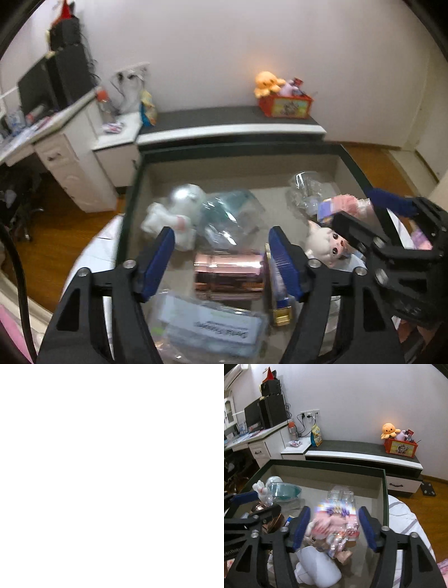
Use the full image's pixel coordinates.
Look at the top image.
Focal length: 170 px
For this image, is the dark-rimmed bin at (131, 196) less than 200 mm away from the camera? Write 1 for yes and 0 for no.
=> 1
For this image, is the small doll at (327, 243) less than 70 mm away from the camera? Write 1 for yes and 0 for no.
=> 0
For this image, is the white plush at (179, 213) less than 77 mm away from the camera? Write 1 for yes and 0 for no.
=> 0
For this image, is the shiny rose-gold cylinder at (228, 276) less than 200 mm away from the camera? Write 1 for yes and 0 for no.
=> 1
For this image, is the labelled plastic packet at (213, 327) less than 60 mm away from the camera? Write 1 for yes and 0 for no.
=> 0
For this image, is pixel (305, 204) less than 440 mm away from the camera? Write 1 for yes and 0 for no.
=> 1
